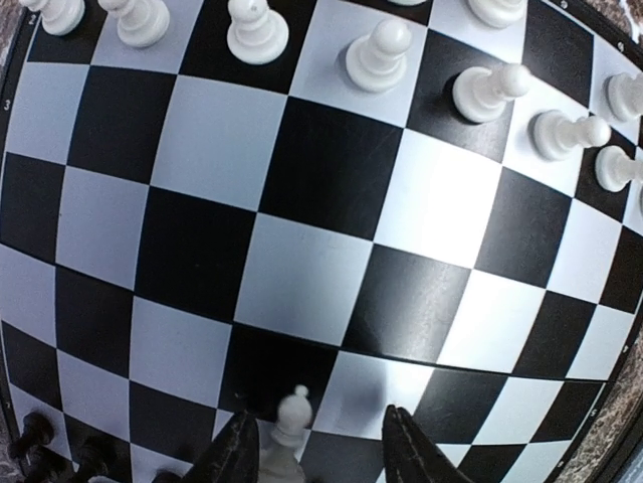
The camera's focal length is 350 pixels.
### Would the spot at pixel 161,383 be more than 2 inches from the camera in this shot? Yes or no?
yes

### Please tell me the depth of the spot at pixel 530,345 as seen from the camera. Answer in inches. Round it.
4 inches

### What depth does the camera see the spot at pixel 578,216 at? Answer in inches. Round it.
4 inches

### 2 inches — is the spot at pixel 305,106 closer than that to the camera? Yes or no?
no

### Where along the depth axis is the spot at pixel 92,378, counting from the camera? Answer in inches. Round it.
4 inches

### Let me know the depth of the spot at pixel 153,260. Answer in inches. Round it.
4 inches

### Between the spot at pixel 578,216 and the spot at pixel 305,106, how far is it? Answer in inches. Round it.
4 inches

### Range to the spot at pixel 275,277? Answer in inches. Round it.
4 inches

